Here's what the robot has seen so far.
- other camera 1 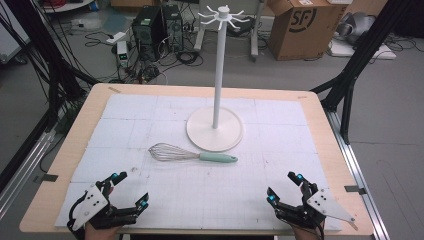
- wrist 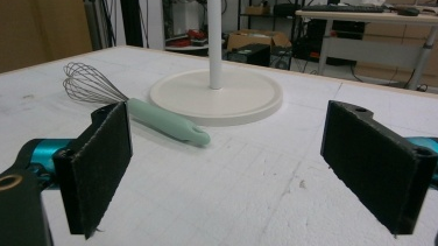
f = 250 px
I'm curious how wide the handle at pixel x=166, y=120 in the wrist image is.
0.023m
